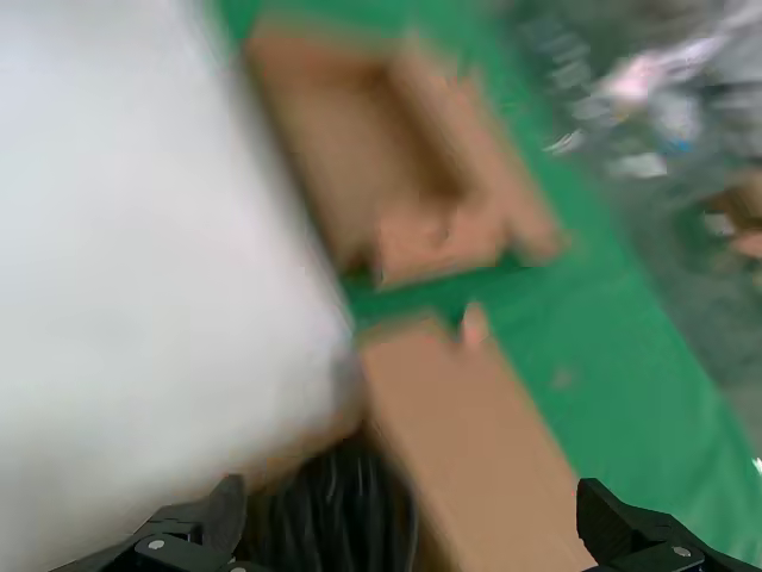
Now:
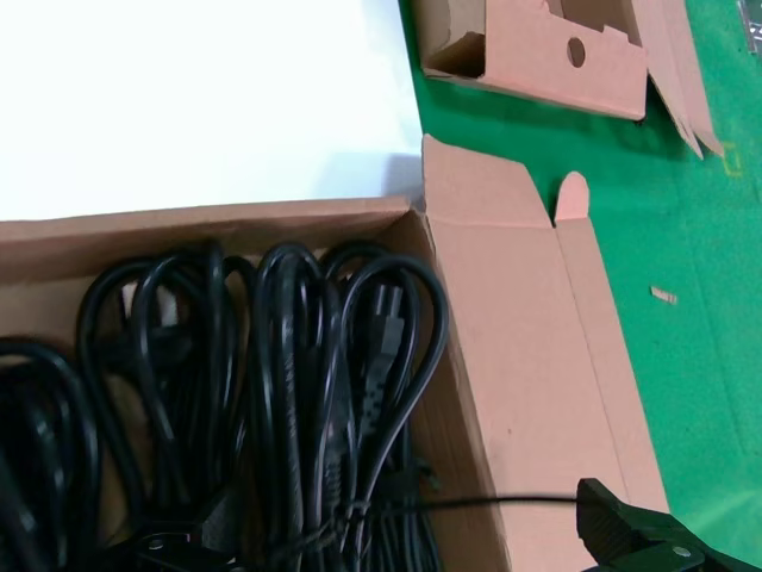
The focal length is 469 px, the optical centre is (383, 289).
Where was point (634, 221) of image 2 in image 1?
[524, 326]
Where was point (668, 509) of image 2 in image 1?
hidden
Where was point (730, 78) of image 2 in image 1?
[555, 183]
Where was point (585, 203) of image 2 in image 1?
[484, 327]
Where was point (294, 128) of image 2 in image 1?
[253, 368]
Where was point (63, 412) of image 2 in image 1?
out of view
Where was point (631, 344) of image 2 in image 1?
[556, 429]
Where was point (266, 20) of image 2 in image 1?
[209, 290]
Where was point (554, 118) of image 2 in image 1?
hidden
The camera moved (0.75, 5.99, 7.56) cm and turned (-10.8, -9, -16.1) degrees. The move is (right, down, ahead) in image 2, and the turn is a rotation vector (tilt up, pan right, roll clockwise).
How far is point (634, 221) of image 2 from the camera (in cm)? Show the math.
In image 1: (524, 326)
Lens distortion: small
With the camera's turn undone = (524, 326) rotated by (10.8, 9, 16.1) degrees = (603, 289)
Shift in y = 289 - 221 = 68 px
Pixels from centre = 289 - 289 = 0 px
Depth = (focal length · move down - pixels from centre · move ahead) / shift = (469 · 5.99 - 0 · 7.56) / 68 = (2809.31 - 0) / 68 = 2809.31 / 68 = 41.3 cm
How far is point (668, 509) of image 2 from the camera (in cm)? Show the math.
In image 1: hidden, so can't triangulate
Depth by eye ≈ 35.8 cm
